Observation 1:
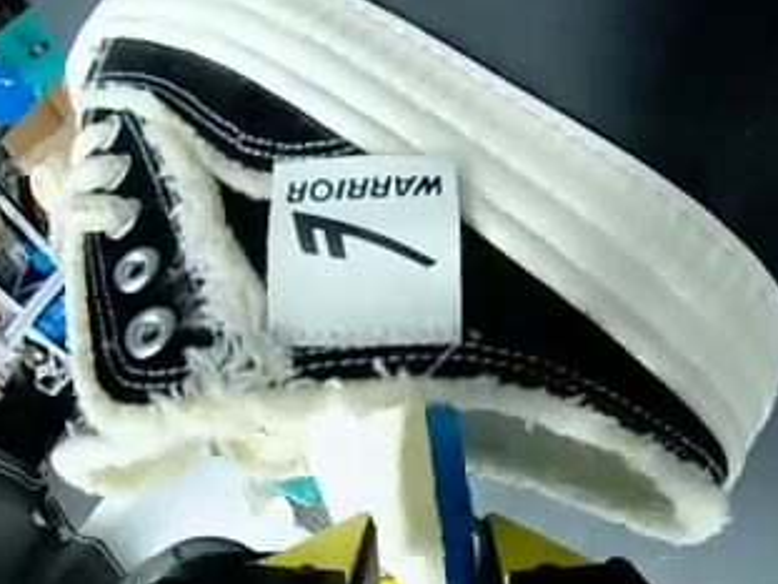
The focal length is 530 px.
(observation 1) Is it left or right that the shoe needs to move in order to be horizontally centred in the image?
Left
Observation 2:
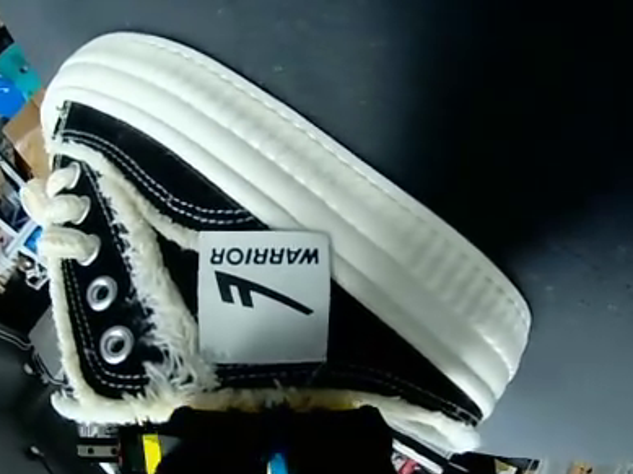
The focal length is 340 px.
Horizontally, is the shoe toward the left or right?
Left
